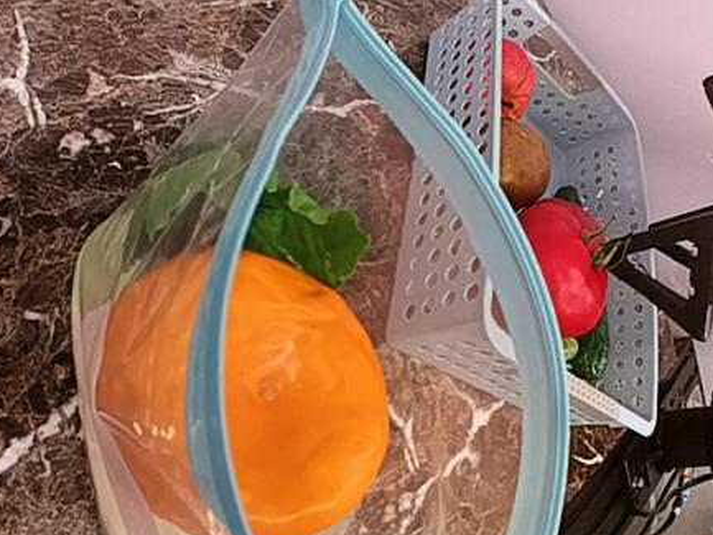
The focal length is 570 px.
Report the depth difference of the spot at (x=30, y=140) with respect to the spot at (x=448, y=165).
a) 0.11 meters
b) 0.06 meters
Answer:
a)
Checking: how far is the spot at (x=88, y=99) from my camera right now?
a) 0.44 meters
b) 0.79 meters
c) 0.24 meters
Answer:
c)
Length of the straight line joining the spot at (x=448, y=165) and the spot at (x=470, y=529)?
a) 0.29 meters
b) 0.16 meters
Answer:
a)
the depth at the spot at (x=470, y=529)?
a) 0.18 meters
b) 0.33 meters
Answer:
b)
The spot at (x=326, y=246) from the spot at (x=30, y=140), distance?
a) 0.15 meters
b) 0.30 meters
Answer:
a)
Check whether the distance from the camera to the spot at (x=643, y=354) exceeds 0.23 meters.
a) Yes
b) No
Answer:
a)
